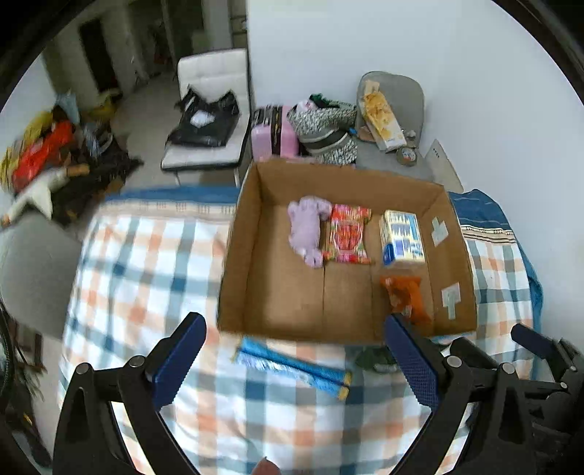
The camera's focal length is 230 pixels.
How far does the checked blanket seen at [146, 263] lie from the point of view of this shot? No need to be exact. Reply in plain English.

The camera sees the checked blanket seen at [146, 263] at a depth of 38 centimetres.

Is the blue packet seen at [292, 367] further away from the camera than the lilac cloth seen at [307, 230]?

no

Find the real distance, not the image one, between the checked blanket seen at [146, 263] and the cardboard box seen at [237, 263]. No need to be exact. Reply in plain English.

distance from the checked blanket seen at [146, 263] to the cardboard box seen at [237, 263] is roughly 22 centimetres

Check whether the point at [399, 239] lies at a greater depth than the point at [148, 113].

no

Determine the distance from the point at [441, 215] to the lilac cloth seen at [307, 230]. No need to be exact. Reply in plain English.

The actual distance between the point at [441, 215] and the lilac cloth seen at [307, 230] is close to 25 centimetres.

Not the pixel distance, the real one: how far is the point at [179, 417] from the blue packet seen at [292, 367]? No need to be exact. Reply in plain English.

Between the point at [179, 417] and the blue packet seen at [292, 367], the distance is 22 centimetres.

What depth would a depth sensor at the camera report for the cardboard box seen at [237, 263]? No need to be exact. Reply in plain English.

From the lens, the cardboard box seen at [237, 263] is about 33 centimetres away.

